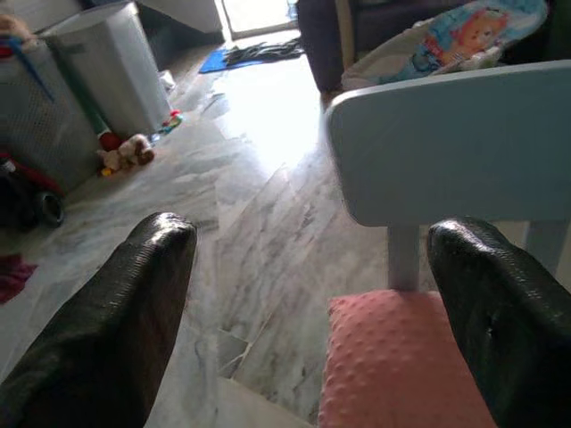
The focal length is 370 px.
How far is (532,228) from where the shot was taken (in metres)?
0.48

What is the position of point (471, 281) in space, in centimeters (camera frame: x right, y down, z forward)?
(4.0, 1.4, 8.0)

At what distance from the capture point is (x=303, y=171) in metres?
1.39

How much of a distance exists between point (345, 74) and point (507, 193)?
1.10 meters

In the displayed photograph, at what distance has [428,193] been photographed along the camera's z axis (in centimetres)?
46.8

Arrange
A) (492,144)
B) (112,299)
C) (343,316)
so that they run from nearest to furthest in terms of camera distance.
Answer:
(112,299), (492,144), (343,316)

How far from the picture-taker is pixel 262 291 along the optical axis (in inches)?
41.04

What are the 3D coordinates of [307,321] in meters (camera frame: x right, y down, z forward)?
(0.044, 0.278, 0.952)

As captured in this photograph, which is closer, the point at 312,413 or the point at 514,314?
the point at 514,314

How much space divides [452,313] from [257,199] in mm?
1252

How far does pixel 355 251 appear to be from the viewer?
42.30 inches

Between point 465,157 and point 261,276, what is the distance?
2.468 ft

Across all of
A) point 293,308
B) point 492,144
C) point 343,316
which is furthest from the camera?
point 293,308

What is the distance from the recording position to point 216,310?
1028 millimetres

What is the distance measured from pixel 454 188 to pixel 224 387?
0.72m

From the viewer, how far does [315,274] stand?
1049 mm

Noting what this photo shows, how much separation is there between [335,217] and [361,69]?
0.64m

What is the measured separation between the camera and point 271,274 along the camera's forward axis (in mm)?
1080

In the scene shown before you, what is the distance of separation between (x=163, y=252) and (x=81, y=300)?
19mm

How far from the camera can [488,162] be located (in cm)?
43.1

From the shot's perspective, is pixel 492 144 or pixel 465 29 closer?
pixel 492 144

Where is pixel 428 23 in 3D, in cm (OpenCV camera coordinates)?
(52.9, -73.6, 139.0)

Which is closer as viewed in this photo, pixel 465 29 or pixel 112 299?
pixel 112 299
